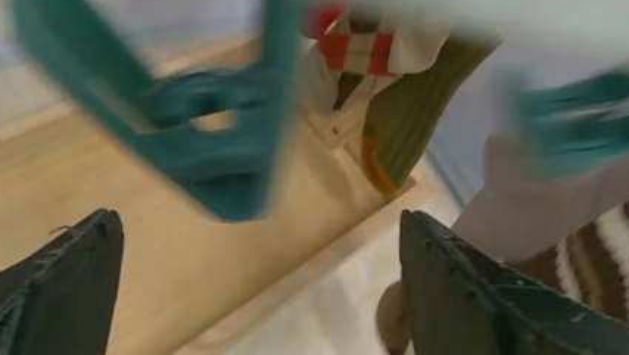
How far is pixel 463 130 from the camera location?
752mm

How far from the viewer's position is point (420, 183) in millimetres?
683

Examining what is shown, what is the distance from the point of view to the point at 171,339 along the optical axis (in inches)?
19.57

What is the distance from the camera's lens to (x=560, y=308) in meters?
0.093

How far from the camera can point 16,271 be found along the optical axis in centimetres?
10.1

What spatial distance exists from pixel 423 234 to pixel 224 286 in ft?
1.395

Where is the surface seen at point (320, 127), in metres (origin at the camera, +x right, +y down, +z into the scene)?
(0.004, -0.052, 0.653)

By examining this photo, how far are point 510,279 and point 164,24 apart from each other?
0.627 metres

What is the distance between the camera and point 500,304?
9.3cm

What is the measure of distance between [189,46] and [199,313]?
0.257 m

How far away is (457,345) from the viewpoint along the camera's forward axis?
107mm

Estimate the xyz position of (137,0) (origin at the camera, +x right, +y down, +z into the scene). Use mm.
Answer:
(-180, -179, 623)

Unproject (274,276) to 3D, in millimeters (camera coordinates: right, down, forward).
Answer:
(-36, 85, 556)

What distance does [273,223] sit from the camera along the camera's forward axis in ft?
1.916

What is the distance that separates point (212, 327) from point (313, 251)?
12.1 centimetres

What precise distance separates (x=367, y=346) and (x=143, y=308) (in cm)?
19.6

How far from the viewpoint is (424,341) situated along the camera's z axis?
12.7cm
